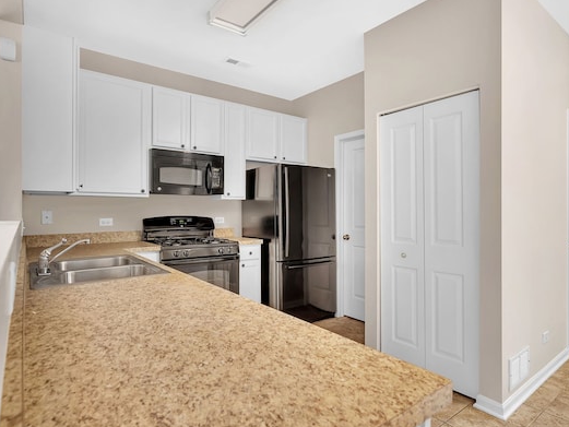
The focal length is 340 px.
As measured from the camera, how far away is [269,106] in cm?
441

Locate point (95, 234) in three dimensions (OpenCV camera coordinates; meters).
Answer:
(-1.77, 0.19, 3.18)

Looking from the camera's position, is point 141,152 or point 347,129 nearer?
point 141,152

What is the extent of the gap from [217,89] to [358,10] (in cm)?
196

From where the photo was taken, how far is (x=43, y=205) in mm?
2956

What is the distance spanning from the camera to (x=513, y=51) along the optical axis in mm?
2131

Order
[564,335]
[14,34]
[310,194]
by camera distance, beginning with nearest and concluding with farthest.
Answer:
[14,34], [564,335], [310,194]

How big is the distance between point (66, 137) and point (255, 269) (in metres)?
2.04

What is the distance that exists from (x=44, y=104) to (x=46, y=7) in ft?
2.23

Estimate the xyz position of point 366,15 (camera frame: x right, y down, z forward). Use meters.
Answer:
(0.61, -1.47, 2.55)

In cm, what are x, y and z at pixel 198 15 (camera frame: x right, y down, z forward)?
(-65, -149, 256)

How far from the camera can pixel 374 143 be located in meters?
2.72

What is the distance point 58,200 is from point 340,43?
2857mm

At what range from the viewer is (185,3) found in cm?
241

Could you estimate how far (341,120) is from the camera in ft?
12.9

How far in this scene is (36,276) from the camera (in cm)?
174

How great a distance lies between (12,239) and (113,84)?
105 inches

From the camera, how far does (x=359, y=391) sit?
0.66 metres

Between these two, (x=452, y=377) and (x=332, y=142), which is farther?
(x=332, y=142)

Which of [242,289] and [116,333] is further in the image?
[242,289]

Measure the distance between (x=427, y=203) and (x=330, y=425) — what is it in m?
2.11

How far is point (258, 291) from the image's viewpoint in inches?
141

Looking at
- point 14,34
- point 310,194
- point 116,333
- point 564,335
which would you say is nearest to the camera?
point 116,333
